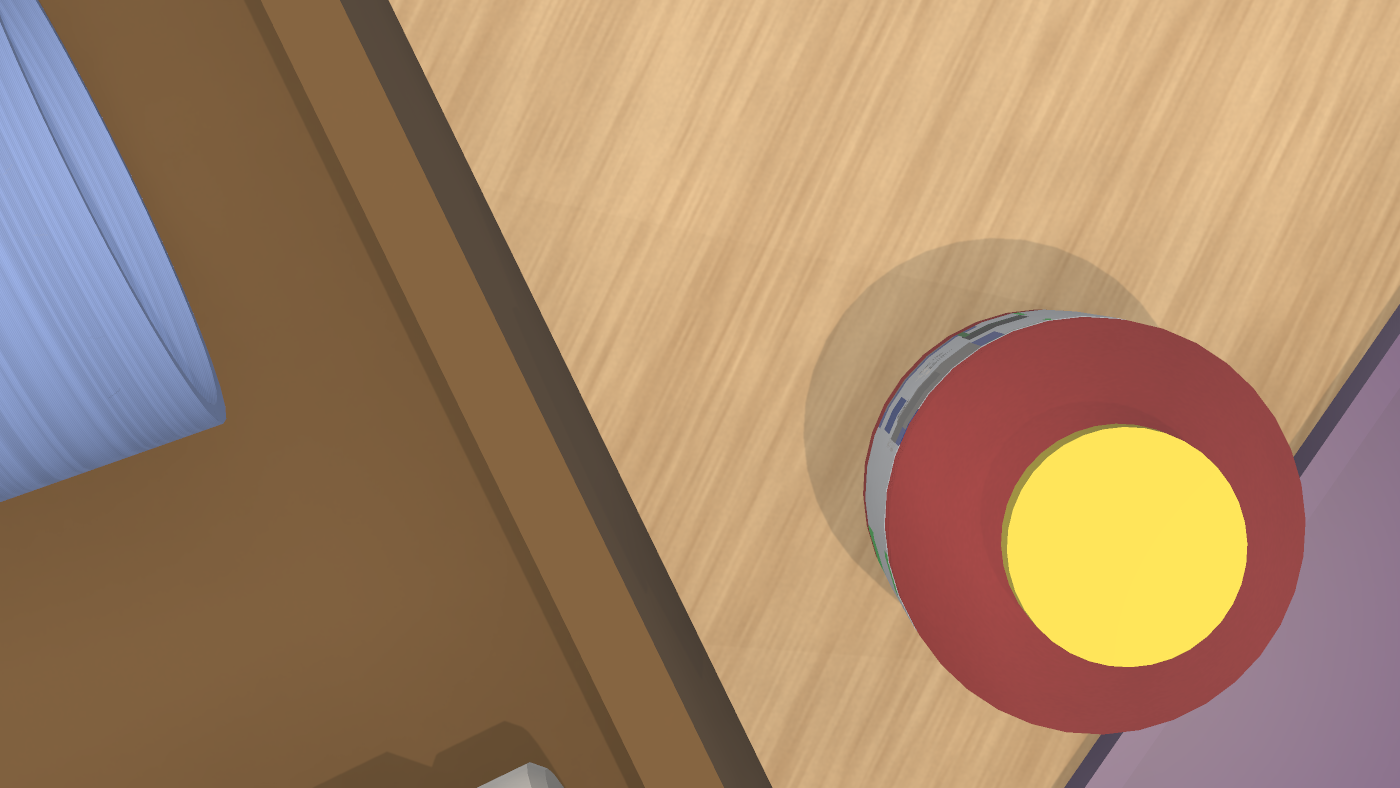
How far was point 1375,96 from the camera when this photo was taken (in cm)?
83.1

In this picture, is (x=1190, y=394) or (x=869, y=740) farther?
(x=869, y=740)

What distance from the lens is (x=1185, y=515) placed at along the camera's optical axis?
2.188 ft

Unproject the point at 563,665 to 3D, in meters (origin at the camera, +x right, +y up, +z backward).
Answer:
(-0.021, -0.042, -0.830)

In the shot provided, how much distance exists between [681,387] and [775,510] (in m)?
0.024

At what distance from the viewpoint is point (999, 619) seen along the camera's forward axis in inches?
27.40

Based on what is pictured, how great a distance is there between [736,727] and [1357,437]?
0.340ft

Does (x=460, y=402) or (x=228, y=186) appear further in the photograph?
(x=228, y=186)

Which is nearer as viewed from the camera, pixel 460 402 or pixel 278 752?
pixel 460 402

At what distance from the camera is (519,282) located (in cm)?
80.3

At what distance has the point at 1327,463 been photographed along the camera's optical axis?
0.809 meters

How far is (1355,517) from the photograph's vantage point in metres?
0.829

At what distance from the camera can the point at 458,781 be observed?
0.831 metres

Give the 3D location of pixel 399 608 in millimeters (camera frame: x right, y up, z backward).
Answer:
(-47, -33, -830)

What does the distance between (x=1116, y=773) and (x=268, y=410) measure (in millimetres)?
142

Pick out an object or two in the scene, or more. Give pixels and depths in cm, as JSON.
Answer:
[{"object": "bottle", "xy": [1084, 517], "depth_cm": 66.7}]

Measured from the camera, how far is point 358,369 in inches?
32.63

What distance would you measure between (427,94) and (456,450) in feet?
0.199
